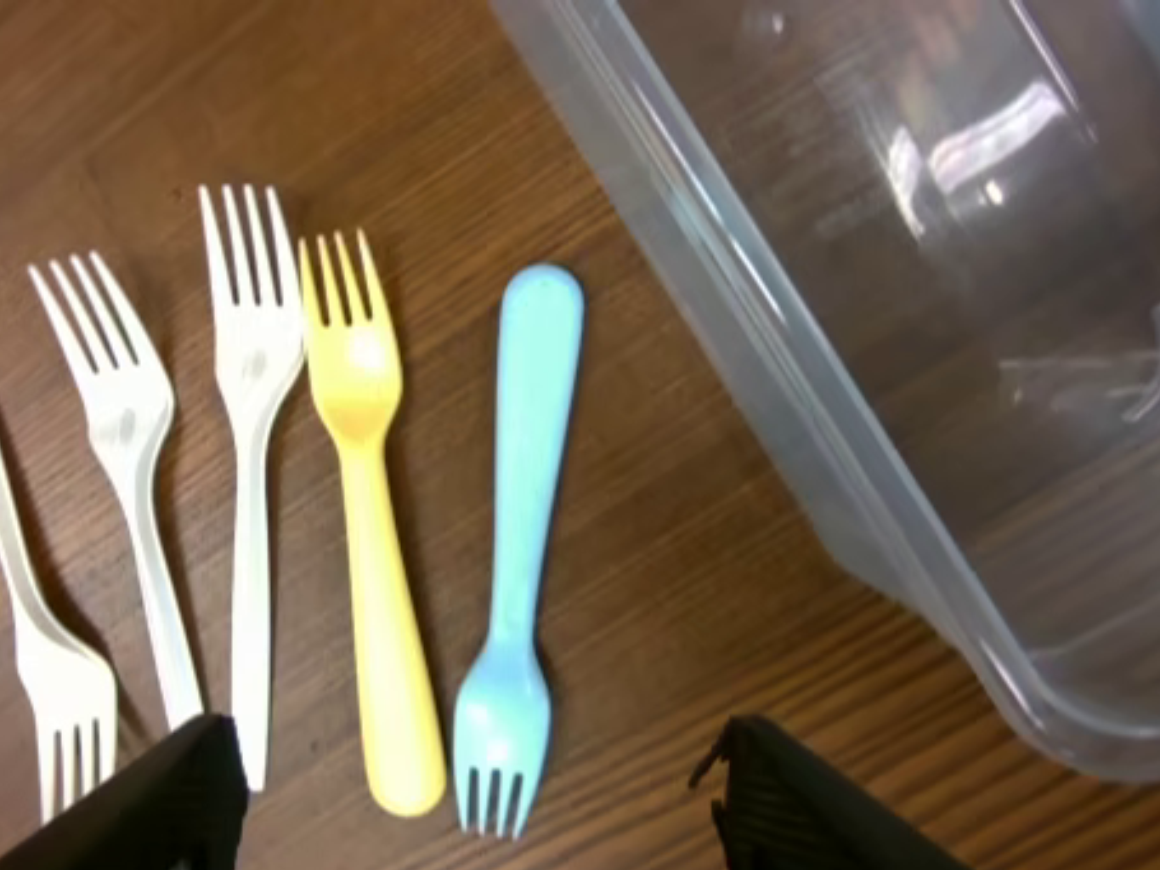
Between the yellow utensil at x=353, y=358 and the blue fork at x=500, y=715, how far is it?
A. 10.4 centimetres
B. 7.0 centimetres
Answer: A. 10.4 centimetres
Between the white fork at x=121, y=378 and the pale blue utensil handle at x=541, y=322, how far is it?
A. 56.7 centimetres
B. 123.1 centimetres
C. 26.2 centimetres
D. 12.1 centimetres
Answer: D. 12.1 centimetres
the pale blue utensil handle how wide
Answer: 1.7 centimetres.
